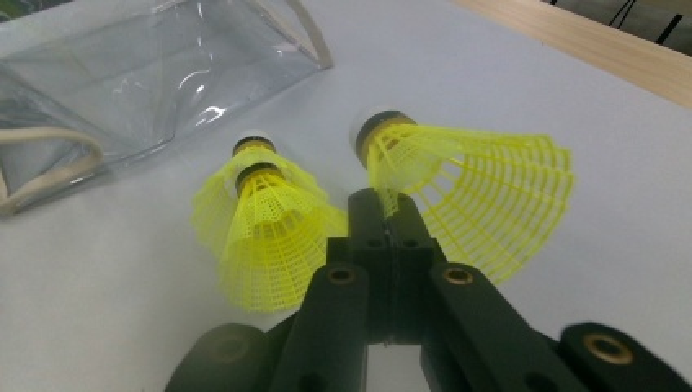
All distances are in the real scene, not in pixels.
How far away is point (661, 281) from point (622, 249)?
0.068 ft

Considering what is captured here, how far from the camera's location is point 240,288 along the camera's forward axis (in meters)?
0.181

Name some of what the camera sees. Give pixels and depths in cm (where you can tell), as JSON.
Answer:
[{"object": "held shuttlecock", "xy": [474, 191], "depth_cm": 15.3}, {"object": "loose shuttlecock", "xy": [261, 237]}, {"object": "bag", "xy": [154, 74], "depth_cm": 29.6}]

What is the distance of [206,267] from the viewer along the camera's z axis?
0.192 metres

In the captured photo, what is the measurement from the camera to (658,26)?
1.312 meters

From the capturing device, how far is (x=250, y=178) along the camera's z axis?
18.3cm

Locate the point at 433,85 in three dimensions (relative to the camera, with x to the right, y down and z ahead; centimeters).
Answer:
(6.6, -8.3, 26.8)

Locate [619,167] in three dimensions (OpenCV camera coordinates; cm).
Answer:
(16.6, -1.7, 21.3)

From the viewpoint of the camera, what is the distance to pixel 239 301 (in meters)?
0.178

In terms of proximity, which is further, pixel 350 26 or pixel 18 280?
pixel 350 26

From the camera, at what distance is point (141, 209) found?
0.710 ft

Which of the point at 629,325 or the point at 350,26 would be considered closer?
the point at 629,325

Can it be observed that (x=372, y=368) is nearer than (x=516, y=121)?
Yes

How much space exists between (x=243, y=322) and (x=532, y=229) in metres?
0.139

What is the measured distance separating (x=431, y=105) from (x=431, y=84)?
2.4 centimetres

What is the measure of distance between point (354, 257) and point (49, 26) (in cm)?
44.3

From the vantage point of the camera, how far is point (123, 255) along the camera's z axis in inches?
7.83

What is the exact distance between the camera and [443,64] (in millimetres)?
281
